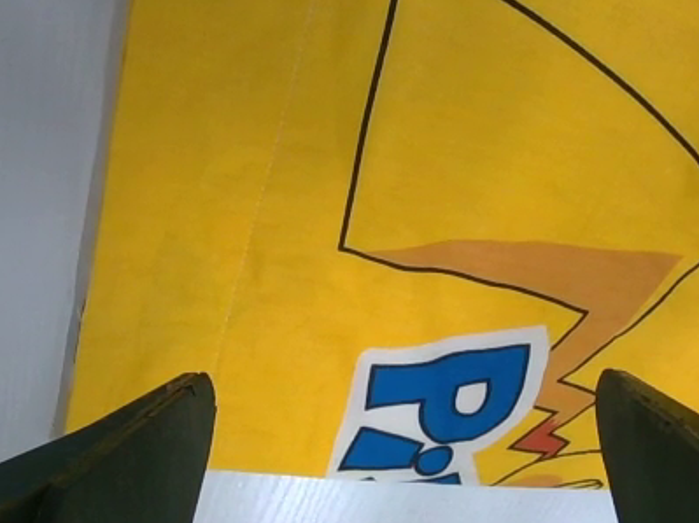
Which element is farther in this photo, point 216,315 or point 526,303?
point 526,303

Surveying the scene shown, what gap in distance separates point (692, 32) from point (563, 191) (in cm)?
6.1

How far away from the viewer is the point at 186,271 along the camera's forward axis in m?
0.213

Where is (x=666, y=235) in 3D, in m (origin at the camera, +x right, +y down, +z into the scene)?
(0.116, -0.010, 0.243)

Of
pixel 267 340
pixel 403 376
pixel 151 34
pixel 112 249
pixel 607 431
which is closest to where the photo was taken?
pixel 607 431

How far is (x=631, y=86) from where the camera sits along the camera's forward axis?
20.9 cm

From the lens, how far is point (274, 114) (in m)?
0.192

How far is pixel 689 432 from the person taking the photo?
98mm

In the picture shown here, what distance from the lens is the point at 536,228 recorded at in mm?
230

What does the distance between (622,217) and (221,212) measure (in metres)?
0.136

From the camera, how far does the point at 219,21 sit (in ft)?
0.579

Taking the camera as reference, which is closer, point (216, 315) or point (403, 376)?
point (216, 315)

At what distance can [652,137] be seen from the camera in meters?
0.220

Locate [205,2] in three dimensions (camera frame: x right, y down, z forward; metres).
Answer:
(-0.035, -0.063, 0.174)

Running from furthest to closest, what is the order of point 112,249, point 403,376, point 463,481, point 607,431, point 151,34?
point 463,481 > point 403,376 > point 112,249 > point 151,34 > point 607,431

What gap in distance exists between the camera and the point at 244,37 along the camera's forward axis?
18.0 cm

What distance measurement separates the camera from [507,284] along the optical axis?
241mm

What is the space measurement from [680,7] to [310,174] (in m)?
0.119

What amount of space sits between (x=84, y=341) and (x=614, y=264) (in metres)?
0.183

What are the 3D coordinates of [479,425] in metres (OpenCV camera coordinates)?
(0.054, 0.069, 0.280)

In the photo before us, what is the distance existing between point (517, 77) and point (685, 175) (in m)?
0.078

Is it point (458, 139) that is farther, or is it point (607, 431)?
point (458, 139)

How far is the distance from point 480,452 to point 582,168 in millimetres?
134
